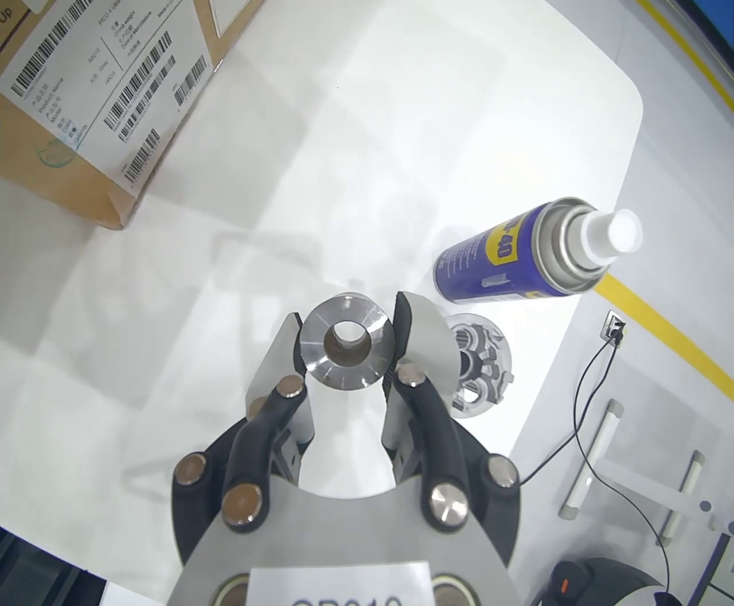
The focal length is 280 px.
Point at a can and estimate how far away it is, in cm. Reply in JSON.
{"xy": [523, 257], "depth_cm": 12.1}
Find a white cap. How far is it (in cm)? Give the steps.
Pixel: (600, 236)
Endpoints: (569, 248), (640, 224)
Size in the image = √((640 − 569)² + (248 − 224)²) = 75 px
Real size ≈ 2.6 cm
Distance from the camera = focal length × real size ÷ size in the image = 280 × 2.6 ÷ 75 = 9.7 cm
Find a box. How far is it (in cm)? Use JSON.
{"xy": [100, 82], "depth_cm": 10.9}
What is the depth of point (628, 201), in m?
1.025
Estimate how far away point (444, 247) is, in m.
0.205
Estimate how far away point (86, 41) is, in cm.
9.3
